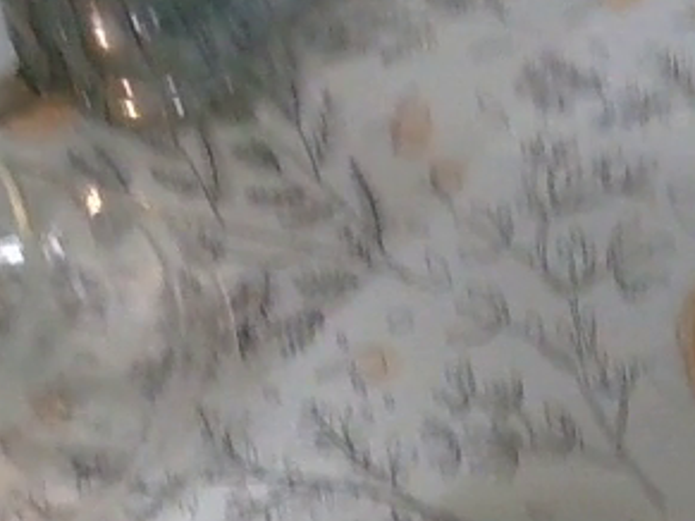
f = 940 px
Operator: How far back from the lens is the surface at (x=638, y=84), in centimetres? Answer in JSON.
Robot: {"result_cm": 26.0}
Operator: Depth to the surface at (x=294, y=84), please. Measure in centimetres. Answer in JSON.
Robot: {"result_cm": 28.0}
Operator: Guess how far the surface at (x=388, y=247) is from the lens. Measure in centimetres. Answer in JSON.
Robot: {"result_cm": 25.9}
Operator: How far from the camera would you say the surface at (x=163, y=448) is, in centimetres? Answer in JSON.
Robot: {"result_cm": 25.3}
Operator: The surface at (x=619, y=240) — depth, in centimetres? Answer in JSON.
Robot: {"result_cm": 24.7}
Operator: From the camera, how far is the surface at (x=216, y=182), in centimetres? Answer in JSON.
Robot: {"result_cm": 27.5}
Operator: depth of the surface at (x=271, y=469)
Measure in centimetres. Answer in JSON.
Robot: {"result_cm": 24.6}
